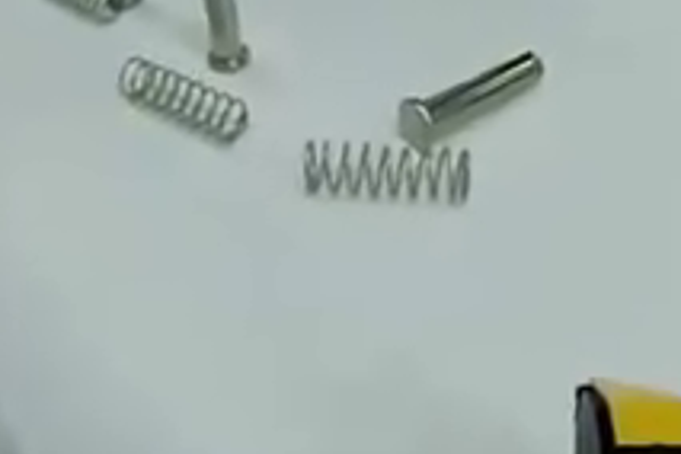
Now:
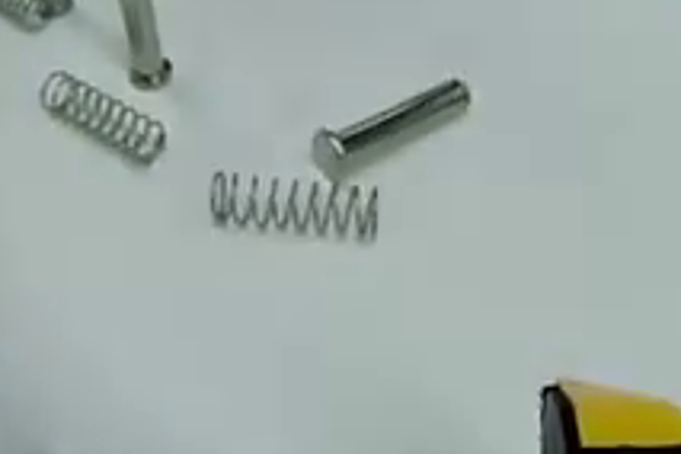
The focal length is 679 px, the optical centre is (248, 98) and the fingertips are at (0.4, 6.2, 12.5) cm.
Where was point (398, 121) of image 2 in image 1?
[480, 89]
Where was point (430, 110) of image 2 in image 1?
[507, 80]
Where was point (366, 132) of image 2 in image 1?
[449, 100]
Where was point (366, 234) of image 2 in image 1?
[457, 198]
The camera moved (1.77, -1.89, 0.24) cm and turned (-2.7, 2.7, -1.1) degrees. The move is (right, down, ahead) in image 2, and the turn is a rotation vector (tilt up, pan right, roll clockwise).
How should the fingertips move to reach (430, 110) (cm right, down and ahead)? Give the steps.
Match in image 1: (507, 80)
Lens distortion: small
Without the rotation = (507, 80) rotated by (2.7, -2.7, 1.1) degrees = (472, 53)
Parallax in y = 53 - 110 = -57 px
Pixels from centre = 53 - 98 = -45 px
Depth = (focal length * move down - pixels from centre * move ahead) / parallax = (679 * (-1.89) - (-45) * 0.24) / (-57) = (-1283.31 - (-10.8)) / (-57) = -1272.51 / (-57) = 22.3 cm
Right of the camera = (x - centre x) * depth / focal length = (430 - 248) * 22.3 / 679 = 6.0 cm
Down from the camera = (y - centre y) * depth / focal length = (110 - 98) * 22.3 / 679 = 0.4 cm
Offset = (right, down, depth) - fingertips = (6.0, 0.4, 22.3) - (0.4, 6.2, 12.5) = (5.6, -5.8, 9.8) cm
Between the fingers? no
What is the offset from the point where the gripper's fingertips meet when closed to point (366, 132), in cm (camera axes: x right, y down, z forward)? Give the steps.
Match in image 1: (449, 100)
Lens distortion: small
Without the rotation = (449, 100) rotated by (2.7, -2.7, 1.1) degrees = (415, 72)
Parallax in y = 72 - 132 = -60 px
Pixels from centre = 72 - 98 = -26 px
Depth = (focal length * move down - pixels from centre * move ahead) / parallax = (679 * (-1.89) - (-26) * 0.24) / (-60) = (-1283.31 - (-6.24)) / (-60) = -1277.07 / (-60) = 21.3 cm
Right of the camera = (x - centre x) * depth / focal length = (366 - 248) * 21.3 / 679 = 3.7 cm
Down from the camera = (y - centre y) * depth / focal length = (132 - 98) * 21.3 / 679 = 1.1 cm
Offset = (right, down, depth) - fingertips = (3.7, 1.1, 21.3) - (0.4, 6.2, 12.5) = (3.3, -5.1, 8.8) cm
Between the fingers? no
